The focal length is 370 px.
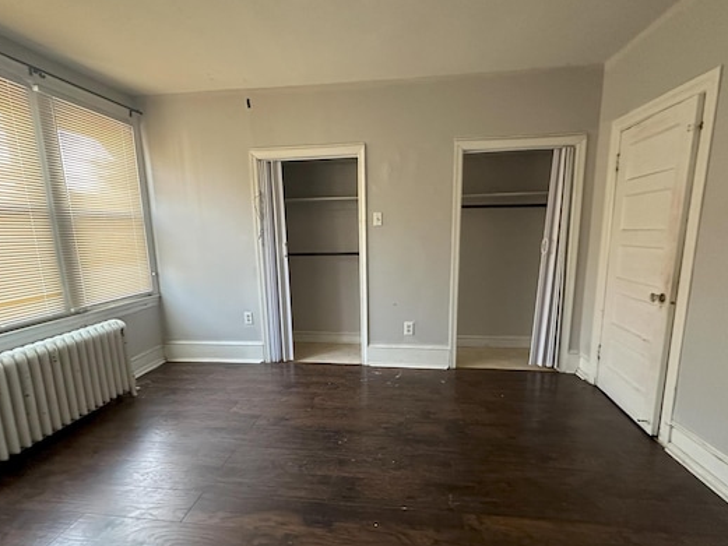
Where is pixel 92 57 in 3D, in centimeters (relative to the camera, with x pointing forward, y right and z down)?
(276, -194, -152)

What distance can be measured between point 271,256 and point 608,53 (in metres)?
3.16

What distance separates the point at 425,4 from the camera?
2168mm

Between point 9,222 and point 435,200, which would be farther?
point 435,200

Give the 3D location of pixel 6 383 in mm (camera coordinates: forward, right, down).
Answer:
(2008, -1984, 618)

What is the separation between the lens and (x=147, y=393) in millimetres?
3068

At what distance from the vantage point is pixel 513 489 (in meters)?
1.86

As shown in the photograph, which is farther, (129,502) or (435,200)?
(435,200)

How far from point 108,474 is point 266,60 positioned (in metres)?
2.90

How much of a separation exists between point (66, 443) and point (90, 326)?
88 cm

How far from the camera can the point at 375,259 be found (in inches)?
139

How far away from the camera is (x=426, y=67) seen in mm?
3042

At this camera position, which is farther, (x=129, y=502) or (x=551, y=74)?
(x=551, y=74)

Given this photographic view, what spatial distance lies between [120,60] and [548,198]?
11.8 feet

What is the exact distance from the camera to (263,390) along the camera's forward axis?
3.11 m

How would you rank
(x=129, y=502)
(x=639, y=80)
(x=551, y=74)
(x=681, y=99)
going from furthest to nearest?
(x=551, y=74) → (x=639, y=80) → (x=681, y=99) → (x=129, y=502)

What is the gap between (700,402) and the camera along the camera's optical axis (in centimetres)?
202

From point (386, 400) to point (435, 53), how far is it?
2586mm

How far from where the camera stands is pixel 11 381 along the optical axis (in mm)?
2045

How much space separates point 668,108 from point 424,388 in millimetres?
2485

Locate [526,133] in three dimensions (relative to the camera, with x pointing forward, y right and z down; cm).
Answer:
(322, 134, -114)

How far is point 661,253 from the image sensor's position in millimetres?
2333

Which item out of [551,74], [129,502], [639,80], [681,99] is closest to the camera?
[129,502]
